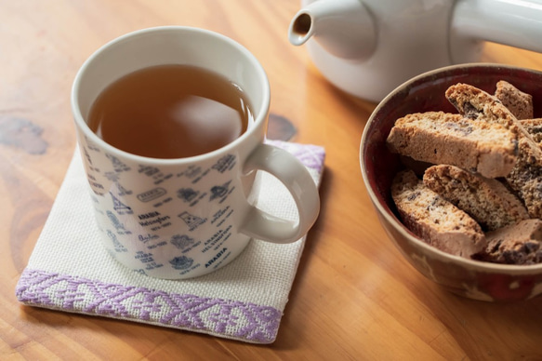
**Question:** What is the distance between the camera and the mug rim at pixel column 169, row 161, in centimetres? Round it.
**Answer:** In camera coordinates, the mug rim at pixel column 169, row 161 has a depth of 42 centimetres.

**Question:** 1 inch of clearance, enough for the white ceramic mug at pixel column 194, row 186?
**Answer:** No

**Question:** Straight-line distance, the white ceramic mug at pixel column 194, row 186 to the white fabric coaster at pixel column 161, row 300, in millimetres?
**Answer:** The segment joining the white ceramic mug at pixel column 194, row 186 and the white fabric coaster at pixel column 161, row 300 has a length of 67 millimetres.

